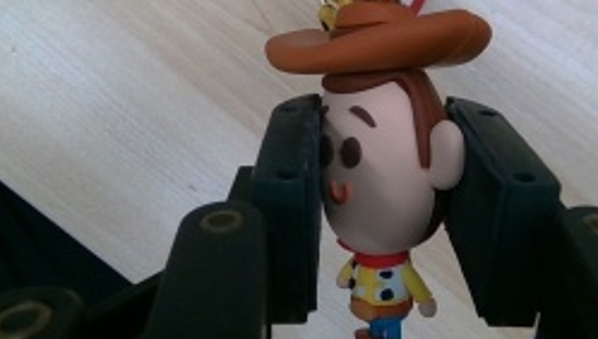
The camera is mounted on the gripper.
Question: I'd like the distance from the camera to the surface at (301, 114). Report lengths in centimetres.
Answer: 10.2 cm

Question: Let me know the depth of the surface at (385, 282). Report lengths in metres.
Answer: 0.099 m

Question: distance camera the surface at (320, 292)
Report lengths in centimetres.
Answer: 26.2 cm

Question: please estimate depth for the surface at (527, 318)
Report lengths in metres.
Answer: 0.082 m

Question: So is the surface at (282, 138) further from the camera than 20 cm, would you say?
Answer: No

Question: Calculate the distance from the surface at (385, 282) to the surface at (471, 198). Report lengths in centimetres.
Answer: 2.5 cm

